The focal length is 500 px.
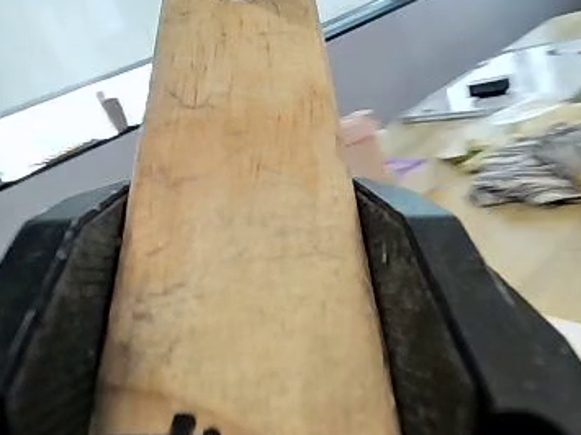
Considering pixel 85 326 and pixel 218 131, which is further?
pixel 218 131

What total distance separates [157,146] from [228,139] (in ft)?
0.044

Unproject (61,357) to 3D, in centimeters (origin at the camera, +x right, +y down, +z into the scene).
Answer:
(-2.8, 1.7, 5.9)

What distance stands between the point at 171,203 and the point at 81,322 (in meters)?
0.026

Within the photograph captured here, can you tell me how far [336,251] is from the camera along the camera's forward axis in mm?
81

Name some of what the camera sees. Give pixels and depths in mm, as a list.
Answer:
- raised leg [247,146]: 93 mm

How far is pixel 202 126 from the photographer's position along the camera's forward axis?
0.310 feet

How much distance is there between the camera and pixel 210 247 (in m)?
0.080

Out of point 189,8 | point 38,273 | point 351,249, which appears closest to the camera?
point 38,273

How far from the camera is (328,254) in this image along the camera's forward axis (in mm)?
81

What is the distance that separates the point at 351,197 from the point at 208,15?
56 mm

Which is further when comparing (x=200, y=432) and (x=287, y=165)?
(x=287, y=165)

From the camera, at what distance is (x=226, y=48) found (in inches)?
4.15

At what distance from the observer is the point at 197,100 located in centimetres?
9.7

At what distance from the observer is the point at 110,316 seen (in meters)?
0.072

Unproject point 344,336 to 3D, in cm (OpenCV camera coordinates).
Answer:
(0.7, 1.7, 7.4)

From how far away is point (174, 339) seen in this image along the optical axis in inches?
2.81
